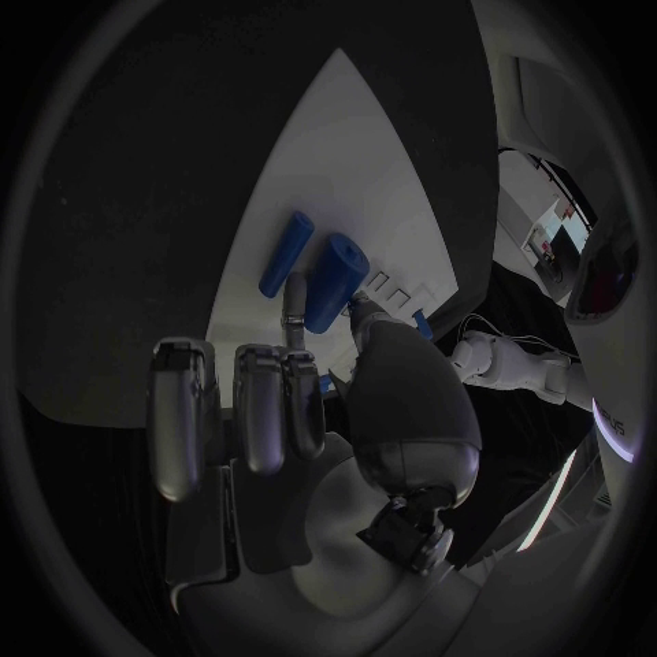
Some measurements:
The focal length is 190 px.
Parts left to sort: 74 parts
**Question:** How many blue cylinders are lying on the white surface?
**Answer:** There are two blue cylinders on the white surface.

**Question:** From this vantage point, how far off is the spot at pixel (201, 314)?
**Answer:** approximately 0.13 metres

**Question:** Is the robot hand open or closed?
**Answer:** Partly open

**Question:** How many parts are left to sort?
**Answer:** There are 74 parts left to sort.

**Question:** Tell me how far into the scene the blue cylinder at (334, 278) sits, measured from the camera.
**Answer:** approximately 0.12 metres

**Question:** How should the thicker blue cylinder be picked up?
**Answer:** Grip it around its sides, keeping it from rolling.

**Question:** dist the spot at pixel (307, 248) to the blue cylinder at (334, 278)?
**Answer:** approximately 0.03 metres

